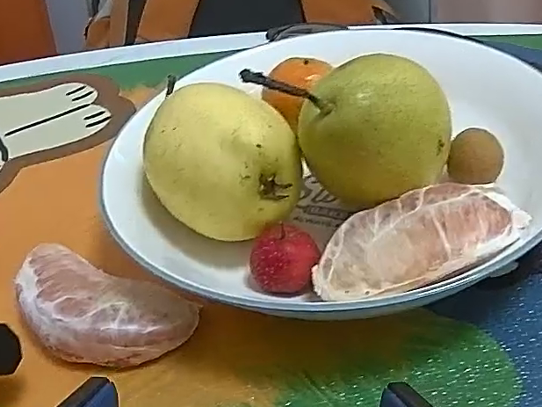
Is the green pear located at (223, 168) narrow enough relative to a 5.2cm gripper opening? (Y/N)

N.

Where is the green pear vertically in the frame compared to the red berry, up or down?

Up.

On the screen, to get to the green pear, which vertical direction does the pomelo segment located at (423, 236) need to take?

Up.

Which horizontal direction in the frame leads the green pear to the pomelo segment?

Right.

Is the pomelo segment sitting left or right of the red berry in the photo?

Right.

